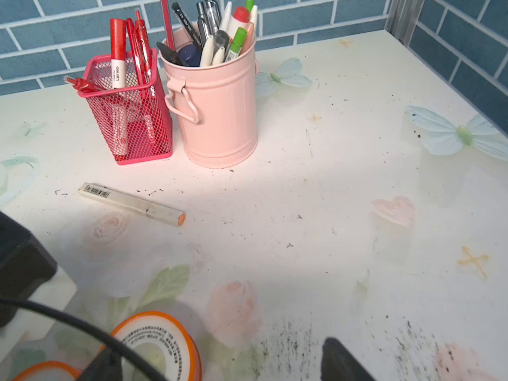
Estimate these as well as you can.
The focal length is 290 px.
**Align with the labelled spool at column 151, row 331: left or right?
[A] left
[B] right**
[A]

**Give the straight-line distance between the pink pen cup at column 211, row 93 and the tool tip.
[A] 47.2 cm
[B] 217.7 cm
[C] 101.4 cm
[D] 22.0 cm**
[D]

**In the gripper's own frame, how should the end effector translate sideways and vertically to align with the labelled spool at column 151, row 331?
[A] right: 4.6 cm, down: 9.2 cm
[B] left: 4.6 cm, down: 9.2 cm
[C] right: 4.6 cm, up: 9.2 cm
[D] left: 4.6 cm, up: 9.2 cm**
[B]

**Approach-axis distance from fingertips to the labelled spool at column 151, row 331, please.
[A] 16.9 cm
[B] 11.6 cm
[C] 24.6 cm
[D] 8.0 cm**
[D]

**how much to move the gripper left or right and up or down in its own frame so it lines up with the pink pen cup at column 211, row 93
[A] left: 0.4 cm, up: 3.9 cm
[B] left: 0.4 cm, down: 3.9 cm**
[A]

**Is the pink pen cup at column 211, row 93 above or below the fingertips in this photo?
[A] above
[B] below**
[A]

